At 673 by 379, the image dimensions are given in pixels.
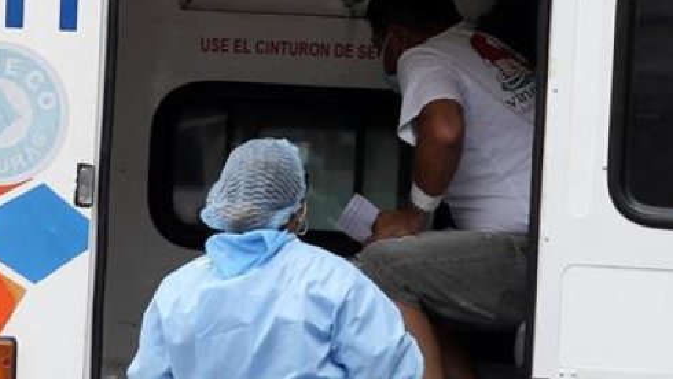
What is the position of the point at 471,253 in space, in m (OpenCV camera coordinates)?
(0.32, 0.15, 16.03)

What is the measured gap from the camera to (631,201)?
551 inches

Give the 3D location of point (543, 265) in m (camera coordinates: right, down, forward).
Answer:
(0.43, 0.16, 13.97)

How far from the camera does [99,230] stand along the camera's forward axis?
1418 centimetres

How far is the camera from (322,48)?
1891cm

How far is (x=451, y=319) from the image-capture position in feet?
53.2

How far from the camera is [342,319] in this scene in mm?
14108

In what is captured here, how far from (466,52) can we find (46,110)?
2864 mm

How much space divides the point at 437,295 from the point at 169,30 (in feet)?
8.82

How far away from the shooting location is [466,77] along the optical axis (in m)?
16.6

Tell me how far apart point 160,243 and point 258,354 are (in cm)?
431

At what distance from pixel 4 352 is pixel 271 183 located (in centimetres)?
69

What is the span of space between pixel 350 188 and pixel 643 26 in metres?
4.69

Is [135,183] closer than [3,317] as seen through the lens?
No

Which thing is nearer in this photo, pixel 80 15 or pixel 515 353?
pixel 80 15

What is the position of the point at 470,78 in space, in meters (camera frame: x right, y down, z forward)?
(0.33, -0.27, 16.62)

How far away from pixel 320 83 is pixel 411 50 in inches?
79.8

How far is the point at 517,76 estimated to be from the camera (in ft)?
55.2

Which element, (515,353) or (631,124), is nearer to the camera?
(631,124)

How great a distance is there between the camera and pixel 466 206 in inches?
655

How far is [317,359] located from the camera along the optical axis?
14012 mm
